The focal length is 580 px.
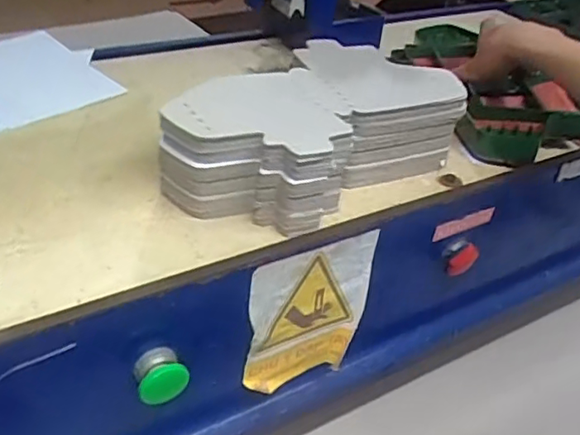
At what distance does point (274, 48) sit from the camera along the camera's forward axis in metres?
0.806

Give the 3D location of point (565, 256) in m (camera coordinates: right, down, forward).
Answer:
(0.366, 0.052, 0.776)

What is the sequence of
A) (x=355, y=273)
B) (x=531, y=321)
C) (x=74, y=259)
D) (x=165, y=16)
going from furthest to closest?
(x=165, y=16)
(x=531, y=321)
(x=355, y=273)
(x=74, y=259)

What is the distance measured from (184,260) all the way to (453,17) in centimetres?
82.4

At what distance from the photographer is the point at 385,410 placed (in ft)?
2.405

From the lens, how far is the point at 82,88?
722 mm

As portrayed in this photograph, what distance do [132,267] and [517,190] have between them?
389 millimetres

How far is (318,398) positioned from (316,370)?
0.092 ft

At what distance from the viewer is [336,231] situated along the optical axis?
19.14 inches

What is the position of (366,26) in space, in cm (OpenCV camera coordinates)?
(11.5, -28.8, 88.3)

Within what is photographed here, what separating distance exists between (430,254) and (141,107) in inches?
13.87

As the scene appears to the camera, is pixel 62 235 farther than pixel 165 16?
No

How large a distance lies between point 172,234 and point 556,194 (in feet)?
1.417

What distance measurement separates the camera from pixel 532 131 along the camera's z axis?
61.9 centimetres

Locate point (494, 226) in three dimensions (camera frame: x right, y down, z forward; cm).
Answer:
(21.5, 0.9, 61.6)

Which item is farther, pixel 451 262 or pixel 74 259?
pixel 451 262

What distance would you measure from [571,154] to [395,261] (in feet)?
0.745

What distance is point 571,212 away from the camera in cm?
70.3

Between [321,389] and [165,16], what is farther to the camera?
[165,16]

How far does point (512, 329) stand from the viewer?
84.4cm

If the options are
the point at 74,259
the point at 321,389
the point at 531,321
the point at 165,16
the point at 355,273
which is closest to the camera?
the point at 74,259

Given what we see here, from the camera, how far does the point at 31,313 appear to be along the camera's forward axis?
1.310 ft

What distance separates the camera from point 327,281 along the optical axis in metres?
0.517
